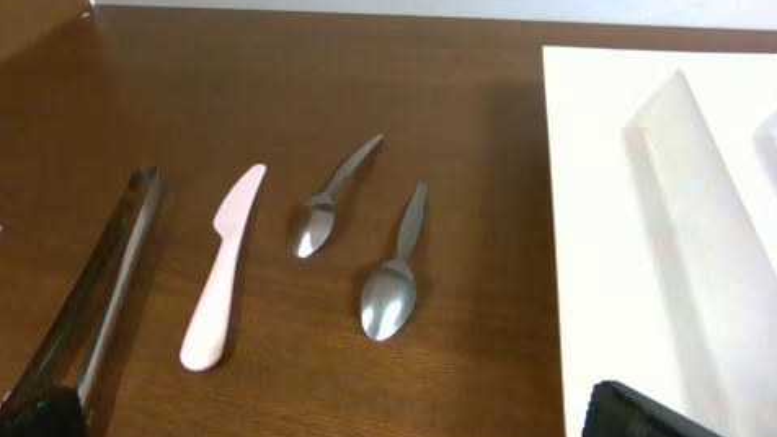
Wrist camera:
[request] Estimate how far from the lens the pink plastic knife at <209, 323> is. [m]
[reply] 0.280 meters
[request] Based on this wrist cam shot, is the pink plastic knife left of where the TCP is now? Return a boolean.
[reply] true
[request] Work out how far left or right the large metal spoon at <390, 289> is from the claw. [m]
[reply] 0.027 meters to the right
[request] The large metal spoon at <390, 289>: still ahead of the fingertips after they advance 0.08 meters in the direction they face? Return a boolean.
[reply] true
